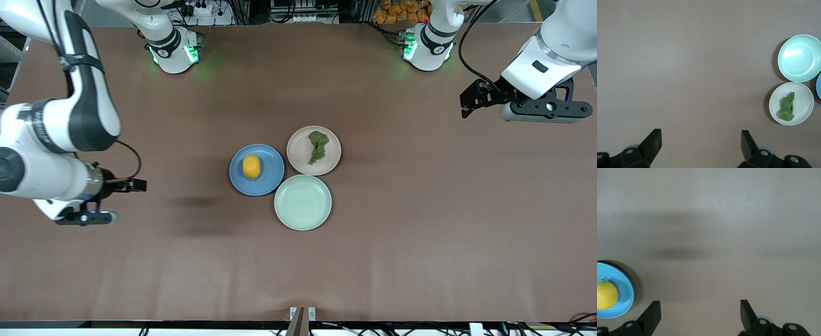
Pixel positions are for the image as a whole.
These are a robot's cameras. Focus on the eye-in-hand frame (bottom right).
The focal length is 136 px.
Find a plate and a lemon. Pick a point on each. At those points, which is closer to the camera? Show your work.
Plate: at (627, 290), depth: about 43.3 cm
Lemon: at (605, 295), depth: about 38.7 cm
Comparison: 38.7 < 43.3
Closer: lemon
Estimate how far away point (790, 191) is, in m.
0.36
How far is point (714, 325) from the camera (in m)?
0.50
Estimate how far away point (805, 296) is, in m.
0.47
